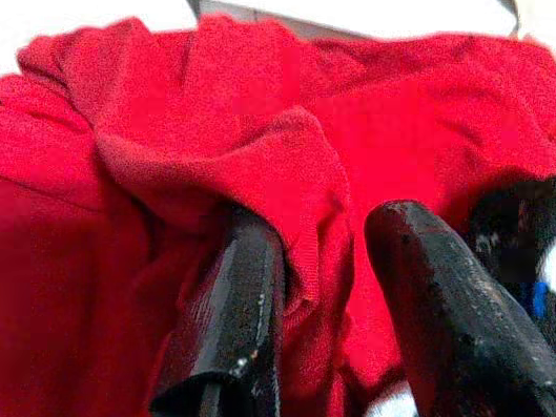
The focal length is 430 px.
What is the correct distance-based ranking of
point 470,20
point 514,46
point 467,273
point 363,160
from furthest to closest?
point 470,20, point 514,46, point 363,160, point 467,273

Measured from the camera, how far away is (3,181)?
13.1cm

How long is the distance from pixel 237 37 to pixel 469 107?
0.09 meters

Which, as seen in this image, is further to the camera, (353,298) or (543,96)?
(543,96)

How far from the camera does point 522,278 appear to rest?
0.358 ft

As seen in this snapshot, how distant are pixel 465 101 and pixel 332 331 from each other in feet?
0.29

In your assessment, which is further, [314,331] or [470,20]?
[470,20]

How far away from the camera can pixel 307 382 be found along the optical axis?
0.318 ft

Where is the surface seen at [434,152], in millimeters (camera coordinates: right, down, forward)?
(50, -18, 133)

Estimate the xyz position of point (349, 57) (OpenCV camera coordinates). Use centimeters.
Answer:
(2.8, -6.0, 16.5)

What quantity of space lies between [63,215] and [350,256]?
0.282ft

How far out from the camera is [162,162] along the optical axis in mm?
99

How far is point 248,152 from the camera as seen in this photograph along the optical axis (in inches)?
3.71

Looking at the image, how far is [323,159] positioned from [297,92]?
5.9 centimetres

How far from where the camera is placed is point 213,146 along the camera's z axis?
130 millimetres

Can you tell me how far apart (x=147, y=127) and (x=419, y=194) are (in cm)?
8.6

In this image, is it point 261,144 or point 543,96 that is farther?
point 543,96

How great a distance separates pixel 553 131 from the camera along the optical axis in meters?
0.16

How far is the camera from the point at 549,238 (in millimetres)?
107

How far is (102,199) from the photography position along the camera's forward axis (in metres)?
0.13

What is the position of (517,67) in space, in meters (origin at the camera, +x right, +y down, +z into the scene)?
(0.098, -0.058, 0.168)

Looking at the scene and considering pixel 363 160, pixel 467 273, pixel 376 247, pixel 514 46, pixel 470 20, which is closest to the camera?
pixel 467 273

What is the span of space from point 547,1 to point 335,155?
29.8cm
